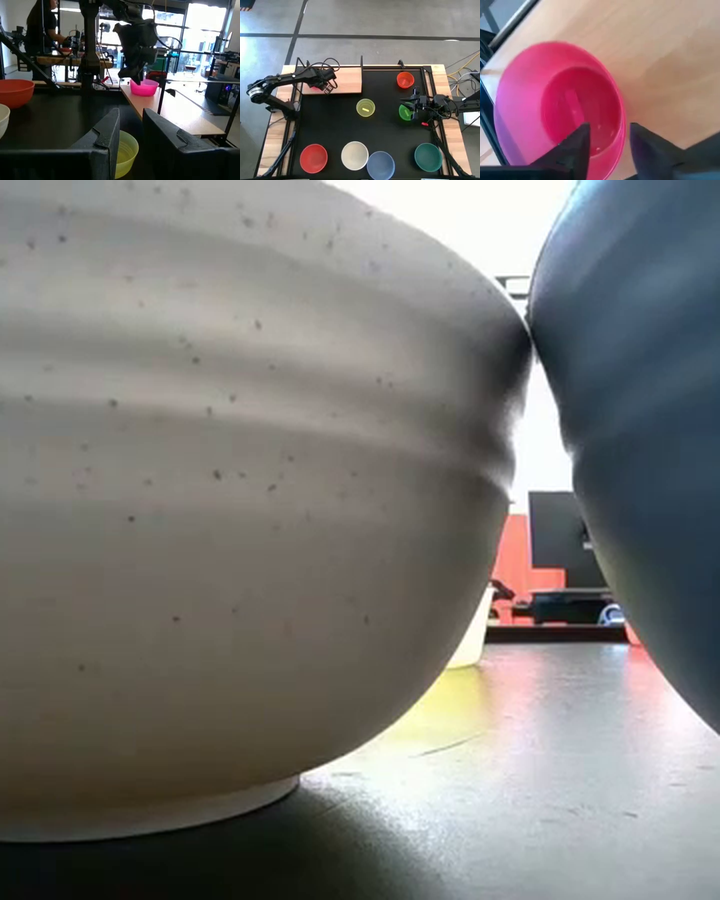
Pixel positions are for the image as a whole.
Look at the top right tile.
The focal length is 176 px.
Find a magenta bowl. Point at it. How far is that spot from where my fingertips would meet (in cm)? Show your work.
Where the fingertips would meet: at (610, 130), depth ≈ 11.0 cm
Magenta bowl: at (559, 103), depth ≈ 19.1 cm
Forward = object depth - fingertip depth = 19.1 - 11.0 = 8.1 cm
Right of the fingertips ≈ -4.7 cm
Down from the fingertips ≈ -1.5 cm
Total distance = √(forward² + right² + down²) = √(8.1² + (-4.7)² + (-1.5)²) = 9.5 cm
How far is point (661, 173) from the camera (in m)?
0.07
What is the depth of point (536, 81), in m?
0.18
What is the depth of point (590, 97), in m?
0.18
